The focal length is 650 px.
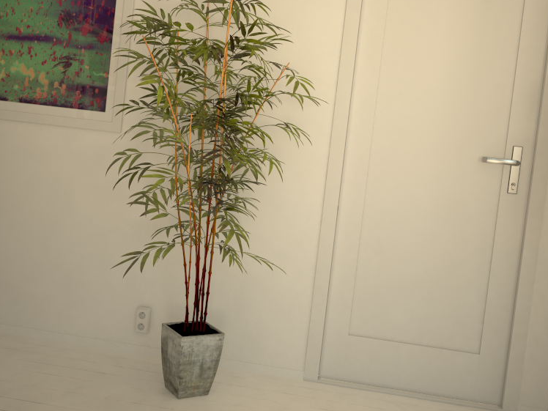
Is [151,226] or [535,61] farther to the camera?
[151,226]

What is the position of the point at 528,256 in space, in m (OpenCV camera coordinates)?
(1.11, 0.22, 2.81)

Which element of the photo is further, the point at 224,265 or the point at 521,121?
the point at 224,265

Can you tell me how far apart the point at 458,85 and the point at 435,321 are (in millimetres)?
1066

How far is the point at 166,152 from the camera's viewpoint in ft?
10.0

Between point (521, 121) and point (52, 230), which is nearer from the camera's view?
point (521, 121)

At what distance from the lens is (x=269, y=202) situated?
9.80ft

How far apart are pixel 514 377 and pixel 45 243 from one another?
88.8 inches

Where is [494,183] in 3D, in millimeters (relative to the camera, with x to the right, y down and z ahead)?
(981, -97, 2850)

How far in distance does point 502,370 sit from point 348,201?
3.33 feet

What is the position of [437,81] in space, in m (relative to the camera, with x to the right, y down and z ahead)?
(0.73, -0.55, 2.85)

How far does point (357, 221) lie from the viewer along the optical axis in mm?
2957

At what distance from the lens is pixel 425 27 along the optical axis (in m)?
2.84

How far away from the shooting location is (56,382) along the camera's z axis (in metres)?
2.73

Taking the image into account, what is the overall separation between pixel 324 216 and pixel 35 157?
4.66 ft

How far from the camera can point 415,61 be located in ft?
9.39

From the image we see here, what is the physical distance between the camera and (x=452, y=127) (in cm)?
286

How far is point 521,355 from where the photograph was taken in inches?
112

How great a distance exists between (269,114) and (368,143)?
0.47 m

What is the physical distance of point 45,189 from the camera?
3162 mm

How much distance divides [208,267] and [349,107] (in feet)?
3.23
